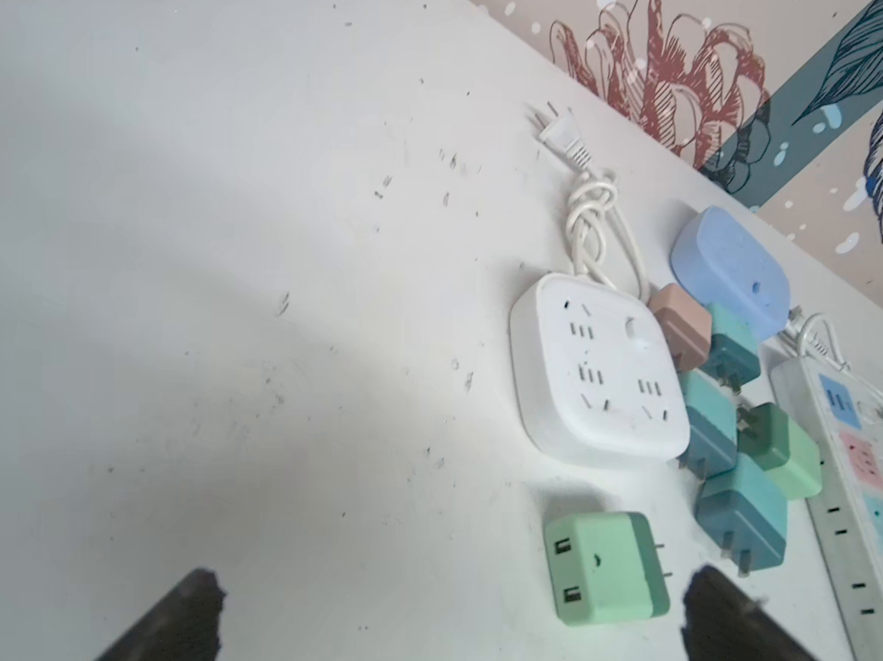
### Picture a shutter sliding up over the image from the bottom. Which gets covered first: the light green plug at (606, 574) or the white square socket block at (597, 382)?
The light green plug.

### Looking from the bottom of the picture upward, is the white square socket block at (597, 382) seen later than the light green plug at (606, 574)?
Yes.

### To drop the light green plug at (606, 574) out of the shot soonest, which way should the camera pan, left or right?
Left.

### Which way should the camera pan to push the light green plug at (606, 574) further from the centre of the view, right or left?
Left.

